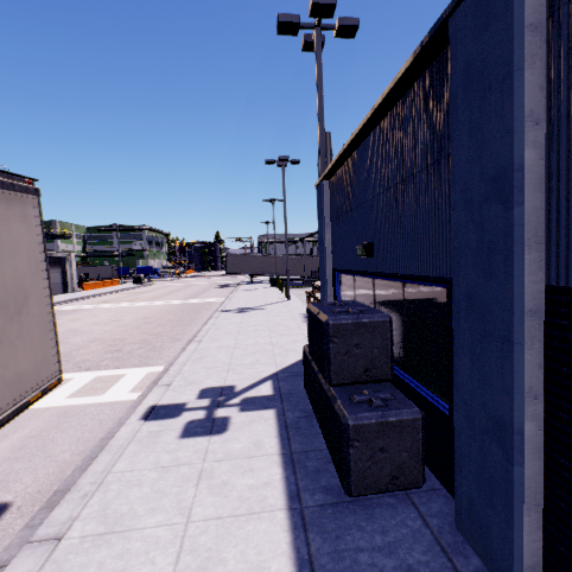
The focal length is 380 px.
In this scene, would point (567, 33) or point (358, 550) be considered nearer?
point (567, 33)

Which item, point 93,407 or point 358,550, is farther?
point 93,407

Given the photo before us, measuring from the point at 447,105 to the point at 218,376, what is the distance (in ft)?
25.5

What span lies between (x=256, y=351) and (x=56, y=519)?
7.75 metres

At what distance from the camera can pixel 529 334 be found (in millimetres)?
2665

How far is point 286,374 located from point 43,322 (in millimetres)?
5447

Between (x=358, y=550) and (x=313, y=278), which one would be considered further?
(x=313, y=278)

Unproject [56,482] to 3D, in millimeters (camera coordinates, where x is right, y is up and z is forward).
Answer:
(-3286, -2842, 5737)

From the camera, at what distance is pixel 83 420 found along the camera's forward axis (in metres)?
8.01

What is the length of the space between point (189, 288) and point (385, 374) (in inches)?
1858

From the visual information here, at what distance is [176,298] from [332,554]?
114 feet

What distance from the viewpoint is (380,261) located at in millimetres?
6378

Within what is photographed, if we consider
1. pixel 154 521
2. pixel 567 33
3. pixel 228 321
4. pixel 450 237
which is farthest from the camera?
pixel 228 321

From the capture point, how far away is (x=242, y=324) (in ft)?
57.3

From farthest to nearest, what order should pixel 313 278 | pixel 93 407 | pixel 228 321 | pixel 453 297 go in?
pixel 313 278 → pixel 228 321 → pixel 93 407 → pixel 453 297

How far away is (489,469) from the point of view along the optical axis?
309cm

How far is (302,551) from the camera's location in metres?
3.62

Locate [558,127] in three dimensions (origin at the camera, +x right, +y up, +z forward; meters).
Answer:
(1.86, 1.08, 2.46)

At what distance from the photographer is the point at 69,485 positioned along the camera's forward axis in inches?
216

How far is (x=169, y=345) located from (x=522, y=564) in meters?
13.7

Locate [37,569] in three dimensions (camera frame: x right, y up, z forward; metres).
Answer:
(-2.29, -2.64, 3.70)

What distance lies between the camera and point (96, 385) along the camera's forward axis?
1042cm

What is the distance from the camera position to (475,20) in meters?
3.02
